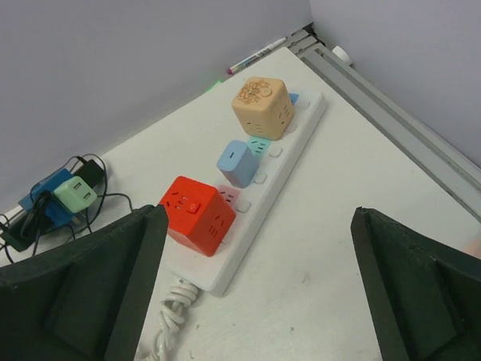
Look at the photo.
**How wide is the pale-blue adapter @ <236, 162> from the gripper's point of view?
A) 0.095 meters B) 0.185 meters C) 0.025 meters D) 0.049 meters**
D)

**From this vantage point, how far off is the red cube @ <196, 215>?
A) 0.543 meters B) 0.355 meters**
B)

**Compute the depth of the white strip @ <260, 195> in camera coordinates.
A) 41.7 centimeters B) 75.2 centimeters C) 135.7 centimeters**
A)

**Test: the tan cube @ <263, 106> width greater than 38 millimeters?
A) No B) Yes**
B)

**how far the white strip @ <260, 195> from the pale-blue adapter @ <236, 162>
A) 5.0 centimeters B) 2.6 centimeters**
A)

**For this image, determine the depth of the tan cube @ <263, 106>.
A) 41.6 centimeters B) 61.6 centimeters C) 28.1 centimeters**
A)

